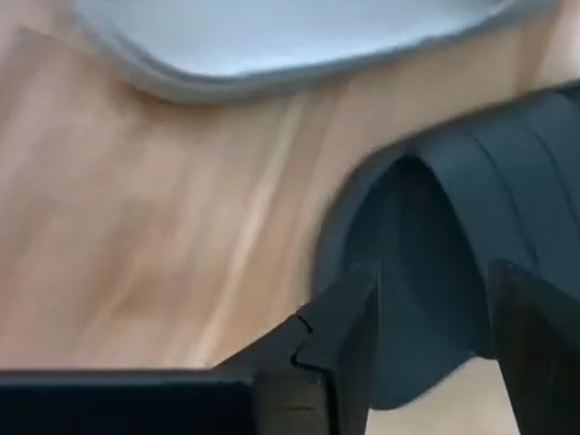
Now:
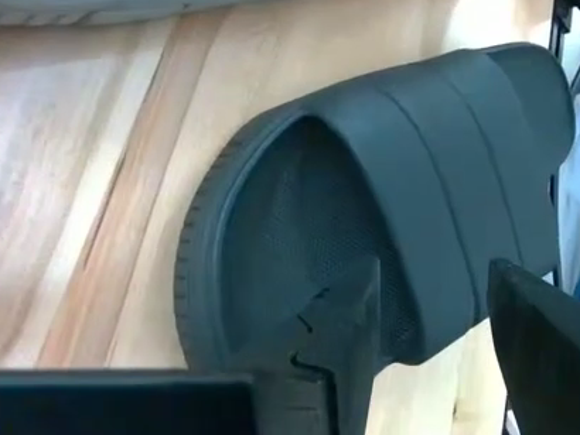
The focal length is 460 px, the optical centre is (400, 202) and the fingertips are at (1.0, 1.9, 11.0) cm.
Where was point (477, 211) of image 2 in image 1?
[553, 233]
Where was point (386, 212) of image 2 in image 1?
[470, 234]
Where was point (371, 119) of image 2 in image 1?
[457, 157]
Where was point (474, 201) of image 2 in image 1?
[550, 224]
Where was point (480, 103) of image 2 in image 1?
[554, 140]
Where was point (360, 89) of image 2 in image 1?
[450, 131]
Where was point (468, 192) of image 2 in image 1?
[545, 217]
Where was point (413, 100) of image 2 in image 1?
[493, 140]
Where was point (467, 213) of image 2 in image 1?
[543, 235]
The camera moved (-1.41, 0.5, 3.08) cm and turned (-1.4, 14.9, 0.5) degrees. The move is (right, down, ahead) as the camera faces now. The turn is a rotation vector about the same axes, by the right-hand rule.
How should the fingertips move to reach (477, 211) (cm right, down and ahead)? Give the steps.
Same point in image 1: (553, 233)
Lens distortion: small
Corrected for the turn = (553, 233) rotated by (1.4, -14.9, -0.5) degrees = (428, 220)
Shift in x = 428 - 477 = -49 px
Pixels from centre = 428 - 400 = 28 px
Depth = (focal length * move right - pixels from centre * move ahead) / shift = (460 * (-1.41) - 28 * 3.08) / (-49) = (-648.6 - 86.24) / (-49) = -734.84 / (-49) = 15.0 cm
Right of the camera = (x - centre x) * depth / focal length = (477 - 400) * 15.0 / 460 = 2.5 cm
Down from the camera = (y - centre y) * depth / focal length = (211 - 202) * 15.0 / 460 = 0.3 cm
From the fingertips = (right, down, depth) - fingertips = (2.5, 0.3, 15.0) - (1.0, 1.9, 11.0) = (1.5, -1.6, 4.0) cm
Between the fingers? no
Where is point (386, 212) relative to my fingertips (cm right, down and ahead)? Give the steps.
Same point in image 1: (470, 234)
Lens distortion: small
Corrected for the turn = (470, 234) rotated by (1.4, -14.9, -0.5) degrees = (350, 222)
Shift in x = 350 - 386 = -36 px
Pixels from centre = 350 - 400 = -50 px
Depth = (focal length * move right - pixels from centre * move ahead) / shift = (460 * (-1.41) - (-50) * 3.08) / (-36) = (-648.6 - (-154)) / (-36) = -494.6 / (-36) = 13.7 cm
Right of the camera = (x - centre x) * depth / focal length = (386 - 400) * 13.7 / 460 = -0.4 cm
Down from the camera = (y - centre y) * depth / focal length = (212 - 202) * 13.7 / 460 = 0.3 cm
From the fingertips = (right, down, depth) - fingertips = (-0.4, 0.3, 13.7) - (1.0, 1.9, 11.0) = (-1.4, -1.6, 2.7) cm
Between the fingers? no
